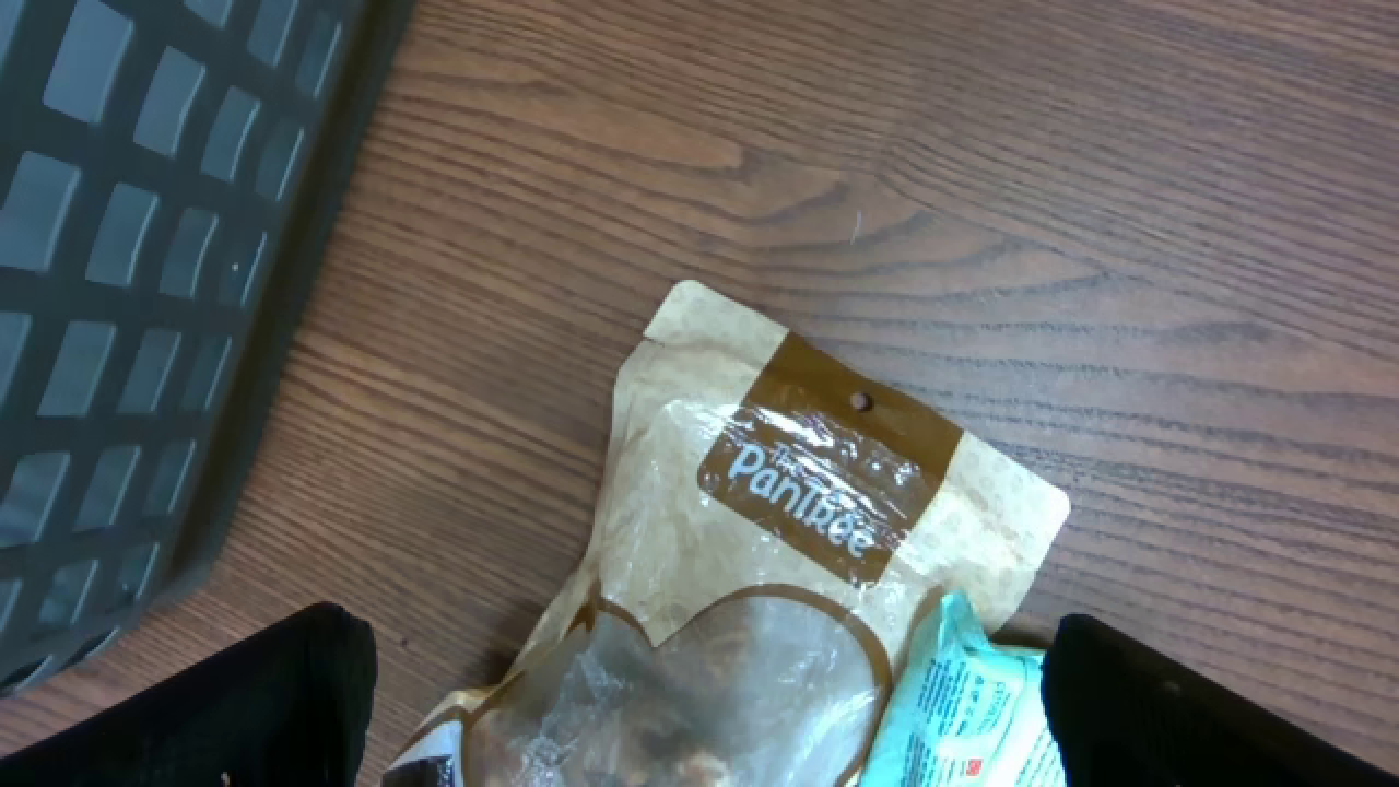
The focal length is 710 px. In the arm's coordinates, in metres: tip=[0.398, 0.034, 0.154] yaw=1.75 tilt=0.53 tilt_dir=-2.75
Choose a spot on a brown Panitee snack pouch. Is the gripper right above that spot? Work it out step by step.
Brown Panitee snack pouch: pixel (809, 506)
Where the gripper would land: (749, 524)
Offset right in the image: about 0.019 m
Offset up in the image: about 0.006 m
Image right, in the arm's axes = (cos(yaw), sin(yaw)) = (cos(1.75), sin(1.75)) = (-0.178, 0.984)
Image up, in the arm's axes = (-sin(yaw), cos(yaw)) = (-0.984, -0.178)
Move = offset right * image right + offset up * image up = 0.019 * (-0.178, 0.984) + 0.006 * (-0.984, -0.178) = (-0.009, 0.018) m
Goal = tip + move = (0.398, 0.034) + (-0.009, 0.018) = (0.389, 0.052) m
Distance to move = sqrt((-0.009)^2 + 0.018^2) = 0.02012 m
Lined up (within 0.02 m)? 0.02012 >= 0.02, so no
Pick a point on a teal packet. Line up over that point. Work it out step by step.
Teal packet: pixel (965, 735)
Where the gripper would land: (749, 524)
Offset right in the image: about 0.066 m
Offset up in the image: about -0.061 m
Image right, in the arm's axes = (cos(yaw), sin(yaw)) = (cos(1.75), sin(1.75)) = (-0.178, 0.984)
Image up, in the arm's axes = (-sin(yaw), cos(yaw)) = (-0.984, -0.178)
Move = offset right * image right + offset up * image up = 0.066 * (-0.178, 0.984) + (-0.061) * (-0.984, -0.178) = (0.048, 0.076) m
Goal = tip + move = (0.398, 0.034) + (0.048, 0.076) = (0.446, 0.110) m
Distance to move = sqrt(0.048^2 + 0.076^2) = 0.090 m
Lined up before moving (within 0.02 m)? 0.090 >= 0.02, so no
